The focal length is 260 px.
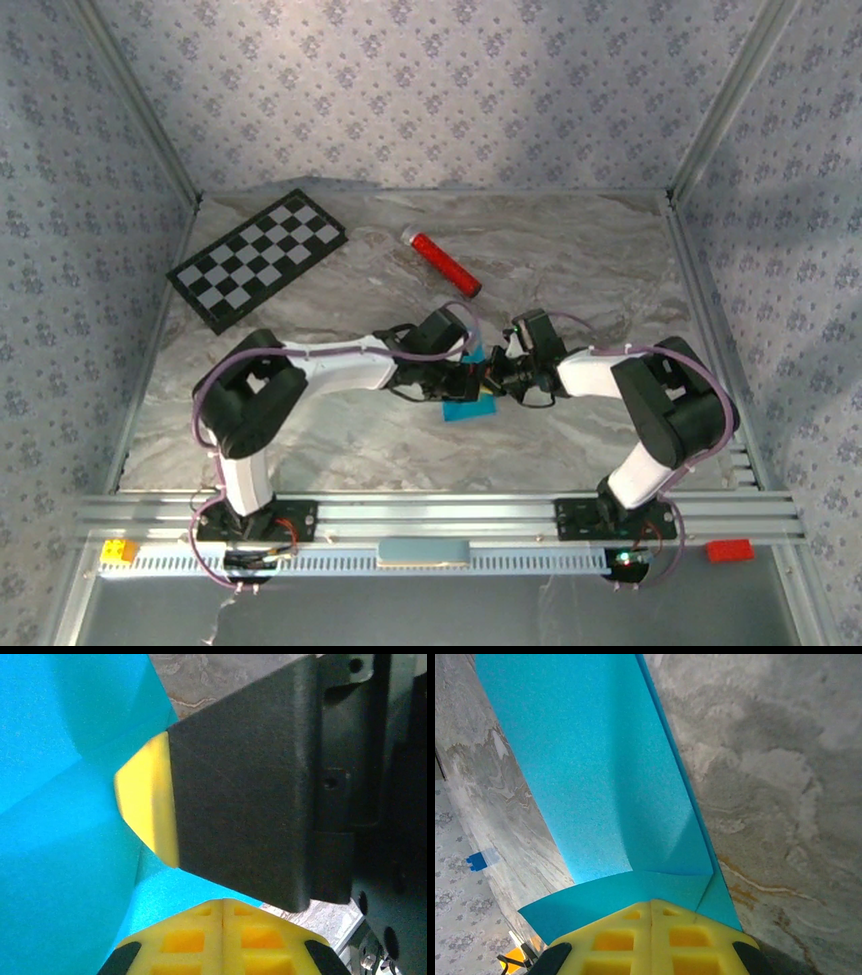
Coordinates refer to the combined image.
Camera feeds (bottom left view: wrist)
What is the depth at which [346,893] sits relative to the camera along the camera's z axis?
6.7 centimetres

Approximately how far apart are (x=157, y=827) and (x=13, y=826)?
48mm

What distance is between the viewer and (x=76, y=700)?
8.3cm

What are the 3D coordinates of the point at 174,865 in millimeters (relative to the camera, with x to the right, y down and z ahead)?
(-11, 13, 70)

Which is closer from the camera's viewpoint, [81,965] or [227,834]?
[227,834]

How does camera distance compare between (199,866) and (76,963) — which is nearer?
(199,866)

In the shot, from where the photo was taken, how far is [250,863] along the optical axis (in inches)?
2.54

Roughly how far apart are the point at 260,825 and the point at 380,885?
0.03 metres

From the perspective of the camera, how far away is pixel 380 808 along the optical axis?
0.06 meters

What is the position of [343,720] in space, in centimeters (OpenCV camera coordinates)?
(3.0, -2.2, 6.1)

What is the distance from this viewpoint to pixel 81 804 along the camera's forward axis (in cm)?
9.0

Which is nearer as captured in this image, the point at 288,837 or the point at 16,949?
the point at 288,837

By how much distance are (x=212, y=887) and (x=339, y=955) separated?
0.640 feet

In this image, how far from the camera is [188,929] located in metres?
0.07

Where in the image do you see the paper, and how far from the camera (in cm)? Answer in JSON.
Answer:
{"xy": [60, 854], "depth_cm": 8.9}

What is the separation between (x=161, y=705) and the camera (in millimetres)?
99

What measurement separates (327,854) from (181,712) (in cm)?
7.7

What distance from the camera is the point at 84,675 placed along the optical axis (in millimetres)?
83
